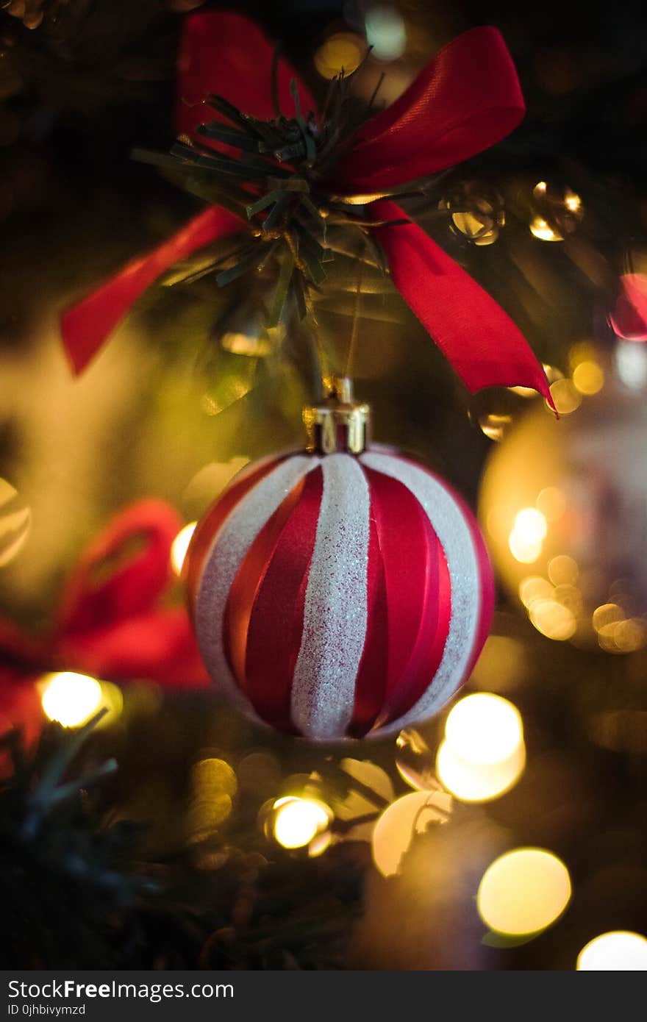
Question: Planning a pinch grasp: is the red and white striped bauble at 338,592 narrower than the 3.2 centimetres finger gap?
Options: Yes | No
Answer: No

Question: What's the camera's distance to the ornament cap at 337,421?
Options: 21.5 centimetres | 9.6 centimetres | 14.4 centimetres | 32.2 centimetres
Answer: 21.5 centimetres

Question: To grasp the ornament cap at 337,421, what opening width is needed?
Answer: 1.3 centimetres

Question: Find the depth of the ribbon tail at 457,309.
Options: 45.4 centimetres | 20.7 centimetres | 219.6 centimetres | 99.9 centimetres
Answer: 20.7 centimetres

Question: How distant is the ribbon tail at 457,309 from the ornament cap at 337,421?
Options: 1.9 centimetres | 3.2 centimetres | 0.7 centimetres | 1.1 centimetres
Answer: 3.2 centimetres

